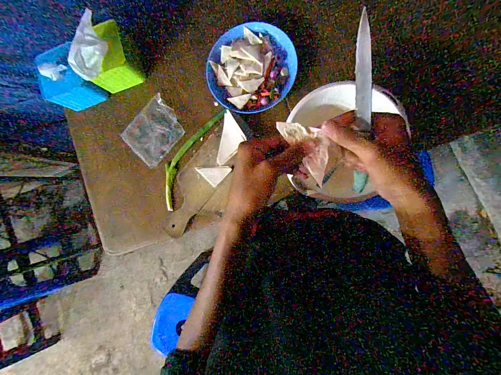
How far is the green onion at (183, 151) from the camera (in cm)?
66.3
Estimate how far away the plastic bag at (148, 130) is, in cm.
67.7
